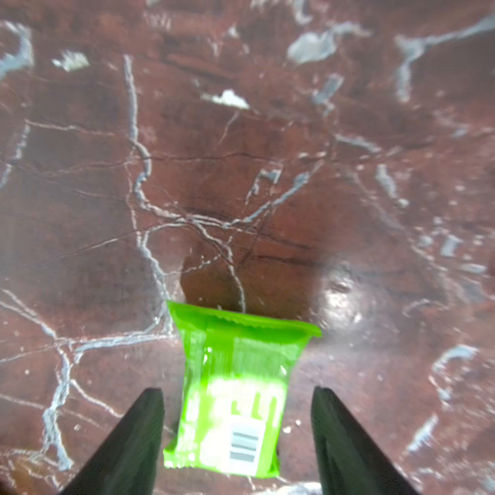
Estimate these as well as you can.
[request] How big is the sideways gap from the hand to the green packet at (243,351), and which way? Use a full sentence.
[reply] The arm's lateral step to align the jaws with the green packet at (243,351) is 0.1 in to the right.
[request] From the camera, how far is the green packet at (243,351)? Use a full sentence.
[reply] In this image, the depth of the green packet at (243,351) is roughly 3.9 in.
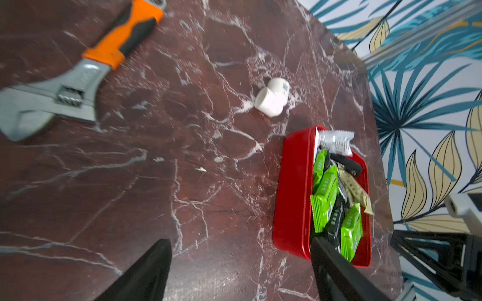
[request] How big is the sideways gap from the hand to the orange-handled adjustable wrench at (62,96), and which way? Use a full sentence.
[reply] The arm's lateral step to align the jaws with the orange-handled adjustable wrench at (62,96) is 5.8 in to the left.
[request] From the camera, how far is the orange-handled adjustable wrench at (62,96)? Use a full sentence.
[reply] In this image, the depth of the orange-handled adjustable wrench at (62,96) is roughly 5.5 in.
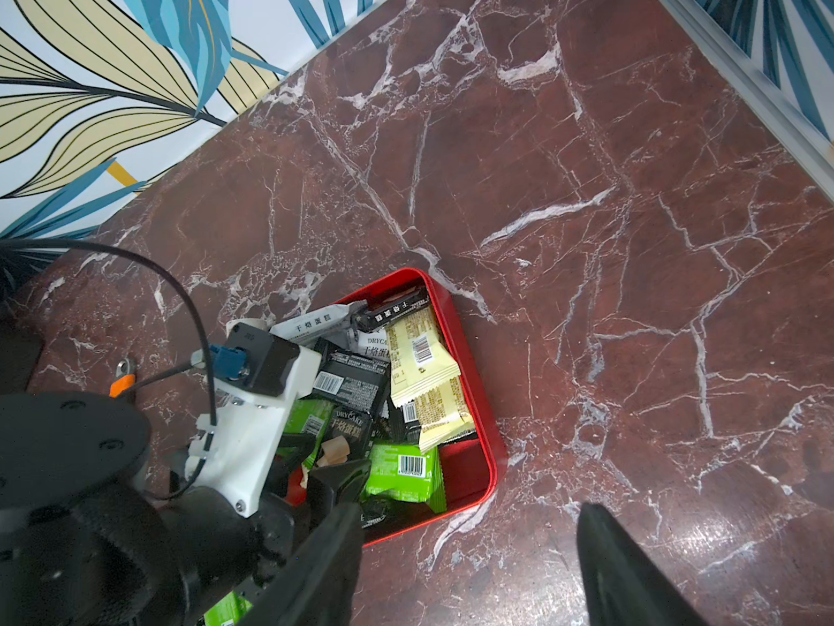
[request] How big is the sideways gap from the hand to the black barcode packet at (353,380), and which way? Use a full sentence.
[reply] The arm's lateral step to align the jaws with the black barcode packet at (353,380) is 3.9 in to the left.
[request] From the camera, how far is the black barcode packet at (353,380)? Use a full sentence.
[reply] In this image, the depth of the black barcode packet at (353,380) is roughly 12.2 in.
